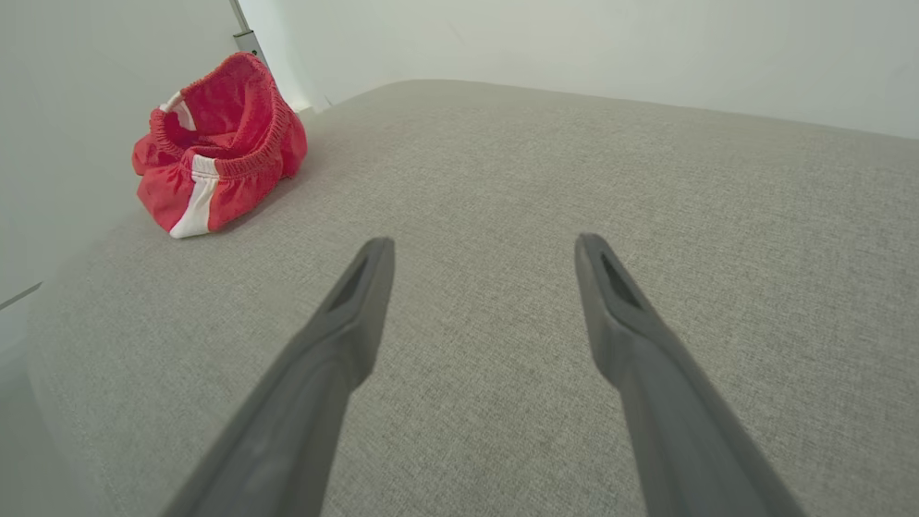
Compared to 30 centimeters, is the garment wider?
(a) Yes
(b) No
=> (b) No
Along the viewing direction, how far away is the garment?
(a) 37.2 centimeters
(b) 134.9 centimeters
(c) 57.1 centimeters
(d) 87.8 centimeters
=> (a) 37.2 centimeters
